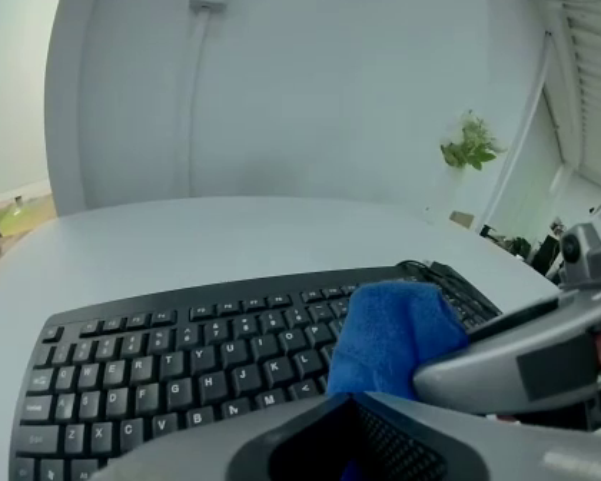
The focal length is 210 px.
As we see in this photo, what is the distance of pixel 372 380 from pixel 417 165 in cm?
98.7

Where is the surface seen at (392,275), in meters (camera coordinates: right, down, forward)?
(0.098, 0.036, 0.213)

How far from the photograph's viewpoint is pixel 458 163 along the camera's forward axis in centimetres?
46.0

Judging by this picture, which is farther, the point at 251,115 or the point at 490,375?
the point at 251,115

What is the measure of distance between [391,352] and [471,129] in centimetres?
56.1

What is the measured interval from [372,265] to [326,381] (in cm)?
19.5

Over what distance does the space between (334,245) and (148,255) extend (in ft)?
0.82

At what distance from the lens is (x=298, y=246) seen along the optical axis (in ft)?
1.00

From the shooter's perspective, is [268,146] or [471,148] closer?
[471,148]

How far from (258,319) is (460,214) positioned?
1.50 metres

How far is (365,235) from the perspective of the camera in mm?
378

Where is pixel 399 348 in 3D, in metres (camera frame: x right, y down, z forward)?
(0.044, 0.048, 0.082)

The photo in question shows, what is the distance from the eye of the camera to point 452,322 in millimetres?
81

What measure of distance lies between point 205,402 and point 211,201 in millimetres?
442

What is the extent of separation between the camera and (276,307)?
159 millimetres

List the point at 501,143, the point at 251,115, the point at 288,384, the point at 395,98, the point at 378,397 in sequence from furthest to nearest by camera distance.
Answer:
the point at 395,98 > the point at 251,115 > the point at 501,143 > the point at 288,384 > the point at 378,397

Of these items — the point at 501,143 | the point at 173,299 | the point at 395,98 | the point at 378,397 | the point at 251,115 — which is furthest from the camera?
the point at 395,98

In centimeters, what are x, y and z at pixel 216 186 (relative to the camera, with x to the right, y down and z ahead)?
(-23.6, -15.4, 61.6)

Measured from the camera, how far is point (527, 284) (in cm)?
29.4

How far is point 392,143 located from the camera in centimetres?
76.3

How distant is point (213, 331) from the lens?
13.0 centimetres

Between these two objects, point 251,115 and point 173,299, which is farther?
point 251,115

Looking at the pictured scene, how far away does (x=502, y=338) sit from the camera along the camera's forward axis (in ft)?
0.17
